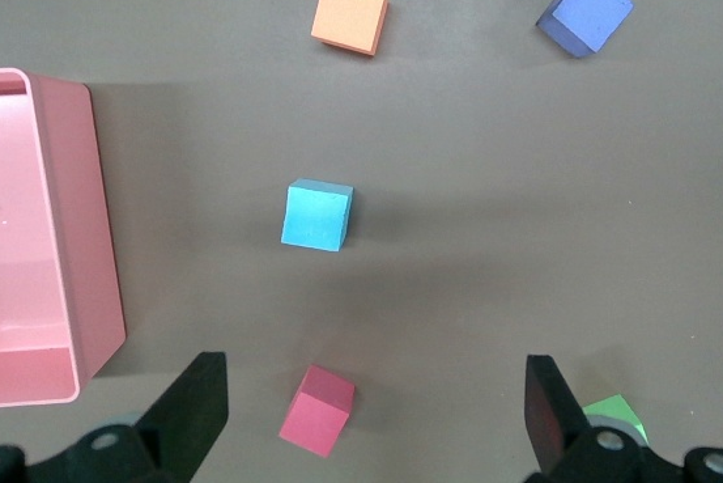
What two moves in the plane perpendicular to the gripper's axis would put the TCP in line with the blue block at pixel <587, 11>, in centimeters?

18.1 centimeters to the right, 19.1 centimeters up

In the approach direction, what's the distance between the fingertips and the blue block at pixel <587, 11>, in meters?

0.344 meters

